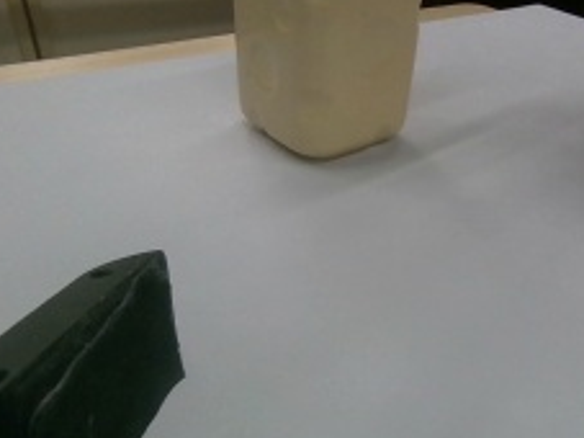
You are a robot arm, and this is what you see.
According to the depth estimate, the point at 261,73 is 31 cm from the camera.
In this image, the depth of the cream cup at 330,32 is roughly 27 cm.
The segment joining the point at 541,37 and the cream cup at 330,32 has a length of 38 cm.
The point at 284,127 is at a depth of 31 cm.
